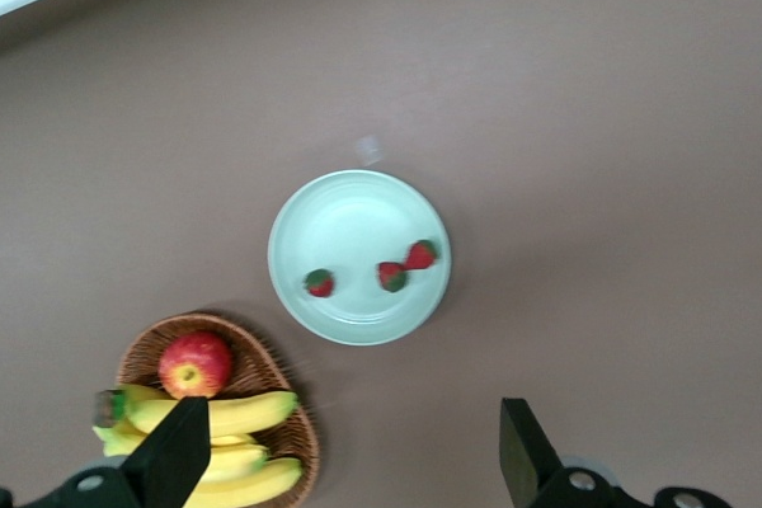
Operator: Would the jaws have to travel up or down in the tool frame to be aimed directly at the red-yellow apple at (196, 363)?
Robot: The gripper should go down.
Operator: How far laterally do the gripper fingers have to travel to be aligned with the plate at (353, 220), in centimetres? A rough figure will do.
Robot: My estimate is 3 centimetres left.
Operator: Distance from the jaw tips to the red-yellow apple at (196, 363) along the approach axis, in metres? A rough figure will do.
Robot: It's 0.36 metres.
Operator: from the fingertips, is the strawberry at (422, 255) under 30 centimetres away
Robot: no
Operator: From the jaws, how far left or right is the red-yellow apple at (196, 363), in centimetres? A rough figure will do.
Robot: 20 centimetres left or so.
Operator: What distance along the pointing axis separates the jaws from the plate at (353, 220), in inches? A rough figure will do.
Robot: About 16 inches.
